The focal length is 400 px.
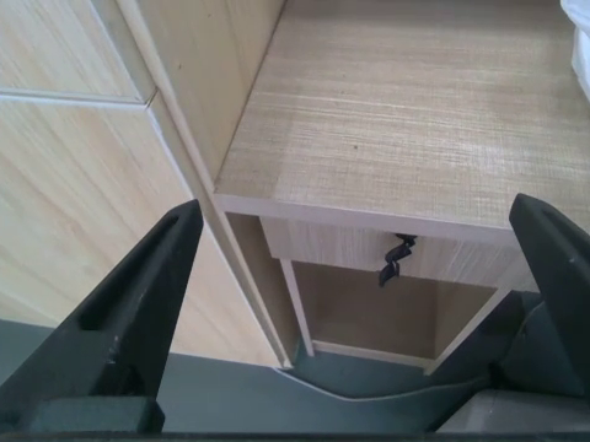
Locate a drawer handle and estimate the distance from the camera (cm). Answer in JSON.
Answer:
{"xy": [395, 257], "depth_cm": 35.9}

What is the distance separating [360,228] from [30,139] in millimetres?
267

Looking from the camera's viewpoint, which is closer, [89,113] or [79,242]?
[89,113]

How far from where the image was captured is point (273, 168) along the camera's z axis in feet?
1.159

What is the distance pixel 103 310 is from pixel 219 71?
0.281m

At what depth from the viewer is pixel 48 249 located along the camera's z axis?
0.472 meters

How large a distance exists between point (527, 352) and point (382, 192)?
30.99 inches

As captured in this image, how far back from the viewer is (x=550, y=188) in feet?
1.053

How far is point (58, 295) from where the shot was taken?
2.044 ft

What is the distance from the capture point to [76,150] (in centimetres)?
29.9

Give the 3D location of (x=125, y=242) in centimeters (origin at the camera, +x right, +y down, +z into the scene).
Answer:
(-17.5, 2.2, 42.3)

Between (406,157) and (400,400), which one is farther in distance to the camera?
(400,400)

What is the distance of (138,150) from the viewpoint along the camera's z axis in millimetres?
289

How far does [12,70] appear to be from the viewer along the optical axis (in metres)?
0.242

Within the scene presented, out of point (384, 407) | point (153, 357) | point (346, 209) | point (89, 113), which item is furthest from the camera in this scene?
point (384, 407)

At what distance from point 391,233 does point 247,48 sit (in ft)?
0.726

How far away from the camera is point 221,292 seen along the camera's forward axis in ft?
1.683

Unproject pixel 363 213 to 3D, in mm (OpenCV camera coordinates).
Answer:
(56, -6, 328)
